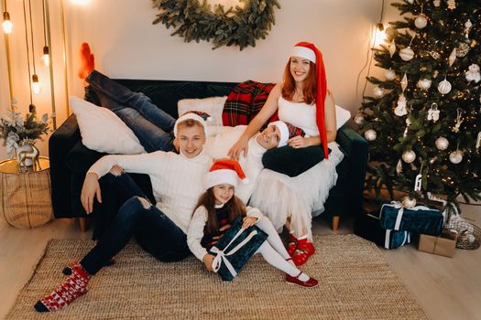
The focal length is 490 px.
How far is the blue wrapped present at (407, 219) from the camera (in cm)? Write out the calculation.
Edge pixels: (379, 216), (443, 222)
Real size ≈ 38.2 cm
Size in the image = sqrt((443 - 379)^2 + (222 - 216)^2) = 64 px
Distance = focal length * real size / size in the image = 490 * 38.2 / 64 = 292.5 cm
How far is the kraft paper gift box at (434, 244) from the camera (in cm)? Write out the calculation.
Edge pixels: (417, 244), (455, 247)
Real size ≈ 22.9 cm
Size in the image = sqrt((455 - 417)^2 + (247 - 244)^2) = 38 px
Distance = focal length * real size / size in the image = 490 * 22.9 / 38 = 295.3 cm
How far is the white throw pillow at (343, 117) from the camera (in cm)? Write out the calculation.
Edge pixels: (337, 104), (339, 129)
Real size ≈ 16.5 cm
Size in the image = sqrt((339 - 337)^2 + (129 - 104)^2) = 25 px
Distance = focal length * real size / size in the image = 490 * 16.5 / 25 = 323.4 cm
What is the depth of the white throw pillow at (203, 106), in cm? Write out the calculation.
Edge pixels: (177, 109), (223, 109)
Real size ≈ 32.2 cm
Size in the image = 223 - 177 = 46 px
Distance = focal length * real size / size in the image = 490 * 32.2 / 46 = 343.0 cm
